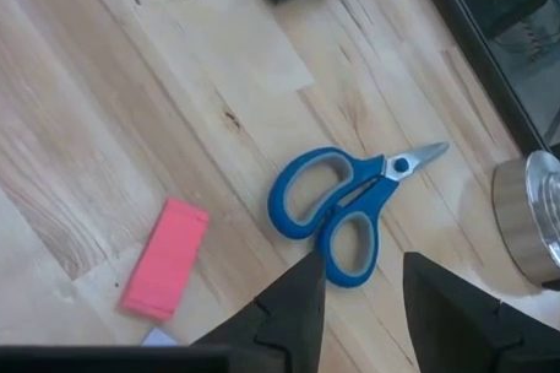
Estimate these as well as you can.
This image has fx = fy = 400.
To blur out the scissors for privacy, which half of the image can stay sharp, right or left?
left
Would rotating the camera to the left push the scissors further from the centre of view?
yes
